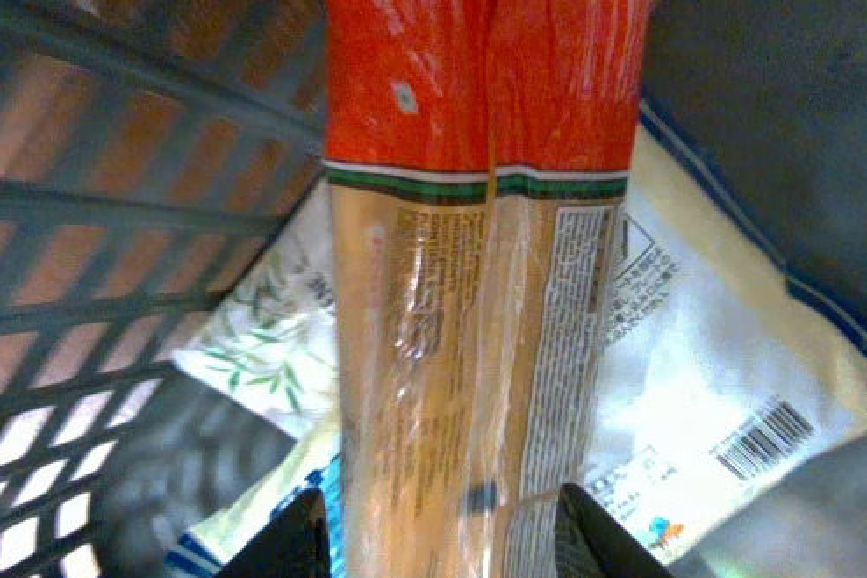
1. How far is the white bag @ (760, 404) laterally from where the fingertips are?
right 9.5 centimeters
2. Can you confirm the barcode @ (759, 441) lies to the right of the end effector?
yes
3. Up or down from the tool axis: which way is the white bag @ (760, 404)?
down
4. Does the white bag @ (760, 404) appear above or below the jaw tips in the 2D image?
above
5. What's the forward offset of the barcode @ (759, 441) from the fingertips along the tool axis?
6.8 centimeters
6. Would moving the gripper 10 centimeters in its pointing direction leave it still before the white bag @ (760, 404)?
no
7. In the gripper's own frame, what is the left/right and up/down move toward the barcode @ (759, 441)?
right 9.6 centimeters / down 3.7 centimeters
